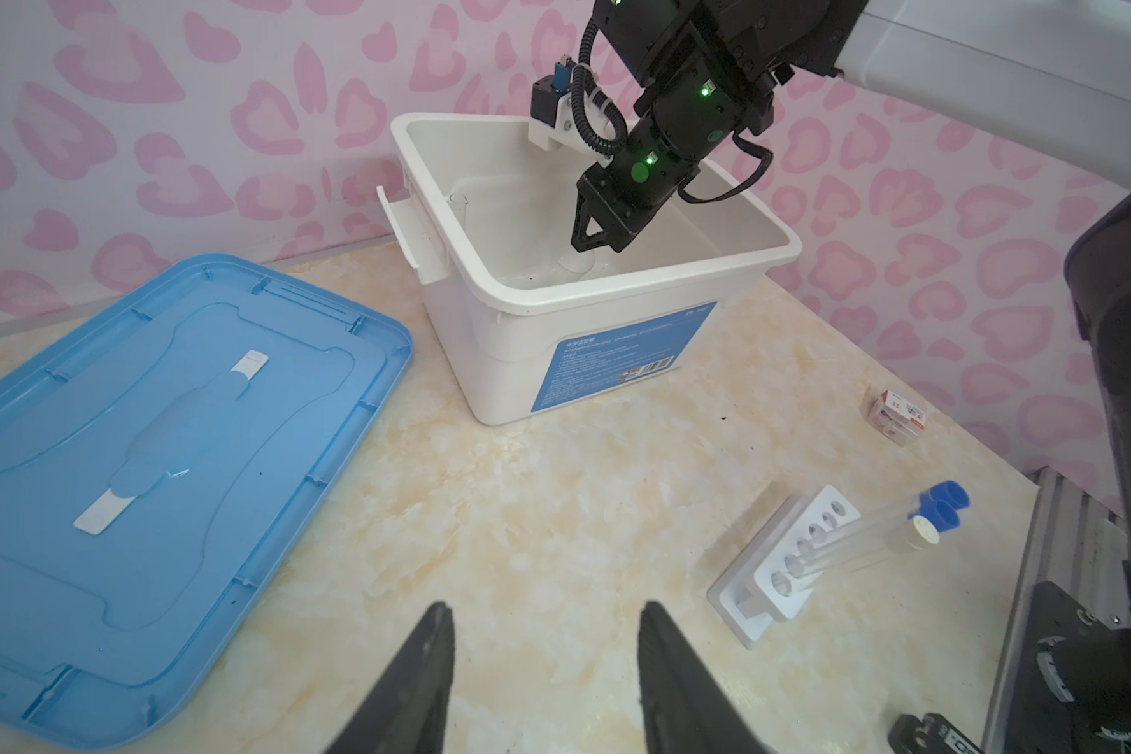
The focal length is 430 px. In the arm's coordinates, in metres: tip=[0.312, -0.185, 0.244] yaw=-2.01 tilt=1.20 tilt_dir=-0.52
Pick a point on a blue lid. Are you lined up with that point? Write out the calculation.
Blue lid: at (144, 463)
Where the gripper would land if it went straight down: (455, 730)
Error right in the picture ≈ -0.244 m
Error up in the picture ≈ 0.143 m
Picture right, in the arm's axes = (cos(yaw), sin(yaw)) = (cos(-2.01), sin(-2.01)) = (-0.425, -0.905)
Picture up, in the arm's axes = (-sin(yaw), cos(yaw)) = (0.905, -0.425)
Move = error right × picture right + error up × picture up = -0.244 × (-0.425, -0.905) + 0.143 × (0.905, -0.425) = (0.233, 0.160) m
Target = tip + move = (0.312, -0.185) + (0.233, 0.160) = (0.545, -0.025) m
Length of the move = √(0.233² + 0.160²) = 0.283 m
Lined up (within 0.02 m)? 0.283 ≥ 0.02, so no
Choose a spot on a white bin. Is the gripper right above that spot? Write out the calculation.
White bin: at (556, 325)
Where the gripper would land if it went straight down: (455, 730)
Error right in the picture ≈ 0.035 m
Error up in the picture ≈ 0.206 m
Picture right, in the arm's axes = (cos(yaw), sin(yaw)) = (cos(-2.01), sin(-2.01)) = (-0.425, -0.905)
Picture up, in the arm's axes = (-sin(yaw), cos(yaw)) = (0.905, -0.425)
Move = error right × picture right + error up × picture up = 0.035 × (-0.425, -0.905) + 0.206 × (0.905, -0.425) = (0.172, -0.119) m
Target = tip + move = (0.312, -0.185) + (0.172, -0.119) = (0.484, -0.304) m
Length of the move = √(0.172² + (-0.119)²) = 0.209 m
Lined up (within 0.02 m)? 0.209 ≥ 0.02, so no
